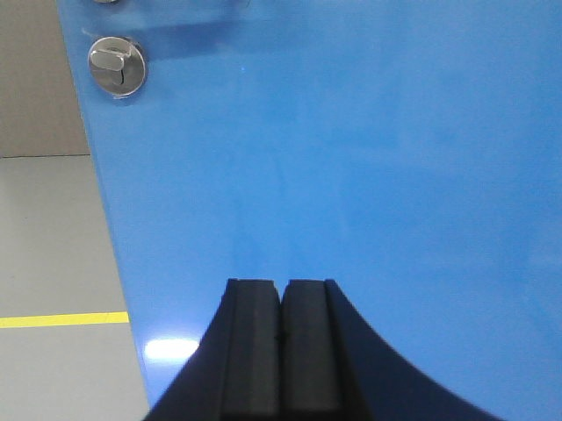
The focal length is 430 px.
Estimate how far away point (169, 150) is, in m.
0.43
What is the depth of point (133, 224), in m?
0.47
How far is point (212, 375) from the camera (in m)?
0.08
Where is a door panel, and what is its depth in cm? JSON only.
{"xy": [369, 158], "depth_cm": 43.6}
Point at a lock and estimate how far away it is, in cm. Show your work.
Location: (117, 67)
Edge pixels: (117, 37), (117, 96)
Apparent size = 96 − 37 = 59 px
True size ≈ 5.2 cm
Distance from the camera = focal length × true size / apparent size = 430 × 5.2 / 59 = 37.9 cm
